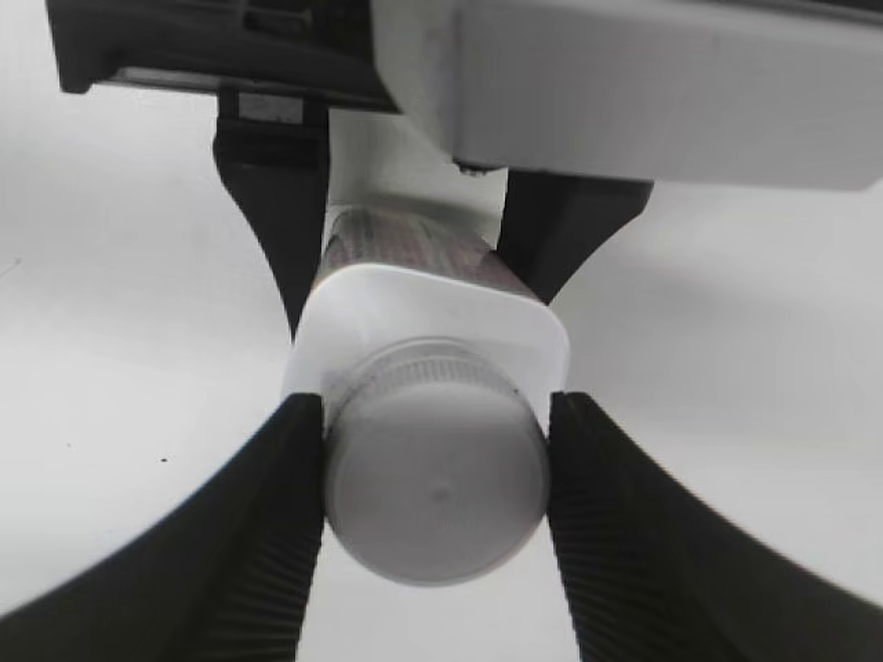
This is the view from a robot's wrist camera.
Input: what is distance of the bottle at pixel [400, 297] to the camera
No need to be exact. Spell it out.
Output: thirteen centimetres
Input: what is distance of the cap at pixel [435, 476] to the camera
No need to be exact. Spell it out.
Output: eleven centimetres
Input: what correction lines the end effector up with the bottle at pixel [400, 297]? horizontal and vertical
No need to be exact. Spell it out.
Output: left one centimetre and up two centimetres
